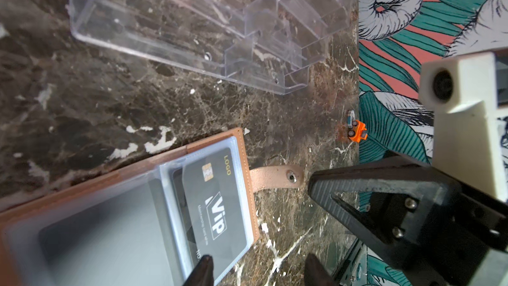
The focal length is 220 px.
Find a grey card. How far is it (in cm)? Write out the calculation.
Location: (208, 177)
Endpoints: (205, 158), (226, 267)
Size in the image = sqrt((226 - 205)^2 + (267 - 158)^2) = 111 px
True size ≈ 8.5 cm
Distance = focal length * true size / size in the image = 220 * 8.5 / 111 = 16.8 cm
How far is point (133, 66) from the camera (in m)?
0.124
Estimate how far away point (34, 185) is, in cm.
9.3
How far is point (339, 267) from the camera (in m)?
0.442
